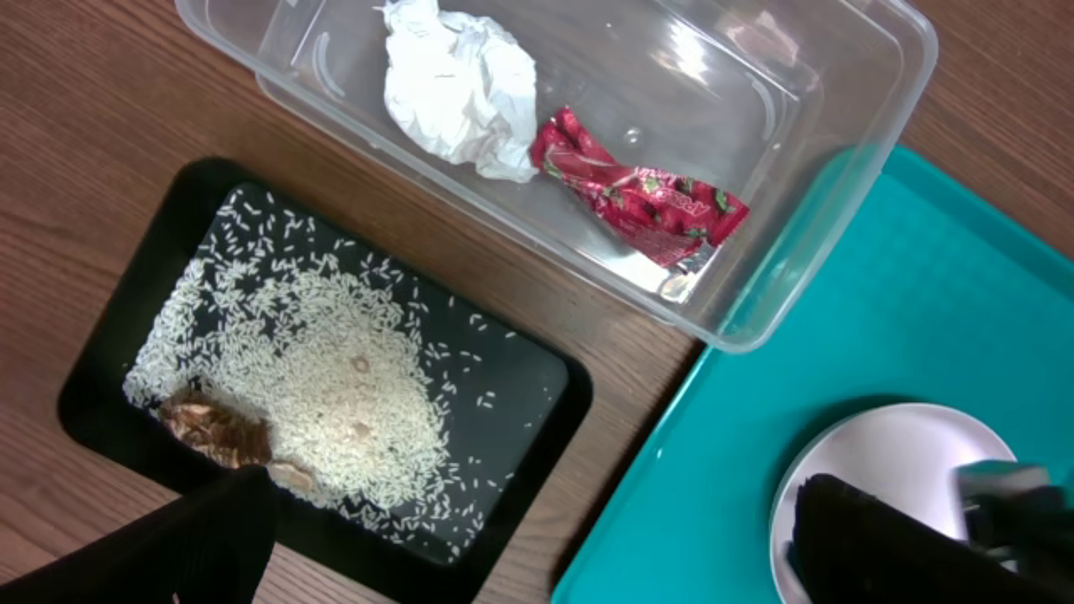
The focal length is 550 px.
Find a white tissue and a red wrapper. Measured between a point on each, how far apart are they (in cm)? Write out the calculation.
White tissue: at (460, 83), depth ≈ 30.4 cm
Red wrapper: at (668, 212), depth ≈ 30.8 cm
Gap across the image ≈ 13.7 cm
Depth gap = 30.8 - 30.4 = 0.4 cm
Total distance = √(gap across the image² + depth gap²) = √(13.7² + 0.4²) = 13.7 cm
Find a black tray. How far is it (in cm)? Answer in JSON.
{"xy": [516, 437], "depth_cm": 36.5}
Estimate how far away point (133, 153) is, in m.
0.333
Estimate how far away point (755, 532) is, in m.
0.382
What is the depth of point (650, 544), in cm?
37.8
